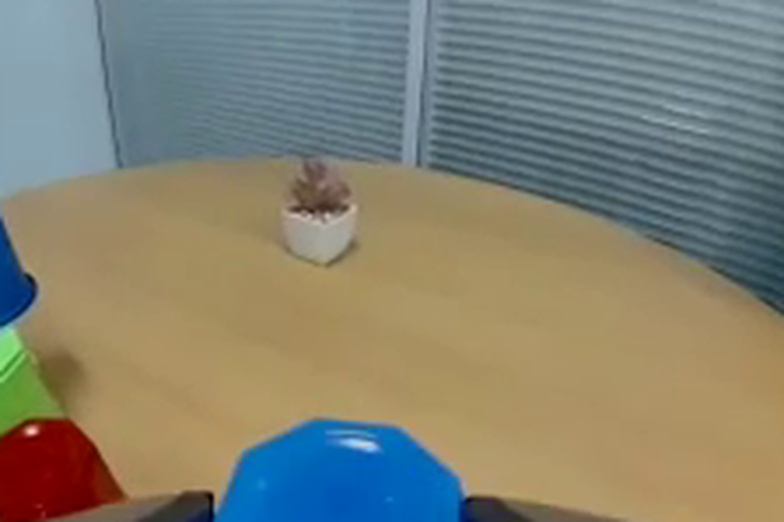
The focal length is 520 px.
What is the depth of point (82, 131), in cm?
162.4
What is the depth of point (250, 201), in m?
0.612
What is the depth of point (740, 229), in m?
0.682
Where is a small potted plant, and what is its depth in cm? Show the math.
Location: (320, 208)
Edge pixels: (309, 261), (333, 166)
Apparent size = sqrt((333 - 309)^2 + (261 - 166)^2) = 98 px
Actual size ≈ 8.8 cm
Distance from the camera = focal length * actual size / apparent size = 520 * 8.8 / 98 = 46.7 cm
